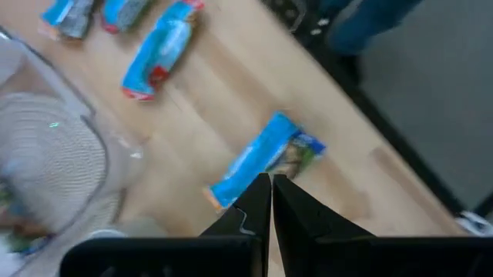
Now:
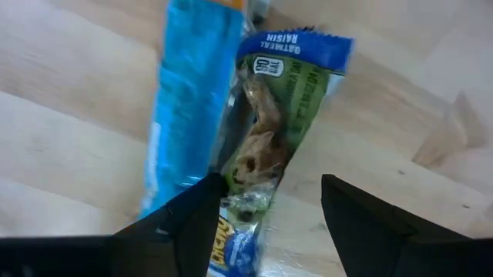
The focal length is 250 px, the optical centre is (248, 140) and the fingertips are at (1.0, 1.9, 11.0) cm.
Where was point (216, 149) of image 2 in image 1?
[268, 164]
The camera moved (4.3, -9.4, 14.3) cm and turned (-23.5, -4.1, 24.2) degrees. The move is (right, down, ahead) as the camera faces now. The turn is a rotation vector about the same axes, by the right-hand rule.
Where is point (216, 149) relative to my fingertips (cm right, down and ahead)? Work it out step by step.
In image 1: (268, 164)
Lens distortion: small
With the camera's turn undone = (268, 164) rotated by (23.5, 4.1, -24.2) degrees = (273, 46)
Shift in y = 46 - 149 = -103 px
Pixels from centre = 46 - 140 = -94 px
Depth = (focal length * move down - pixels from centre * move ahead) / shift = (250 * (-9.4) - (-94) * 14.3) / (-103) = (-2350 - (-1344.2)) / (-103) = -1005.8 / (-103) = 9.8 cm
Right of the camera = (x - centre x) * depth / focal length = (216 - 248) * 9.8 / 250 = -1.3 cm
Down from the camera = (y - centre y) * depth / focal length = (149 - 140) * 9.8 / 250 = 0.4 cm
Offset = (right, down, depth) - fingertips = (-1.3, 0.4, 9.8) - (1.0, 1.9, 11.0) = (-2.3, -1.5, -1.2) cm
Is that point where the fingertips would close? no
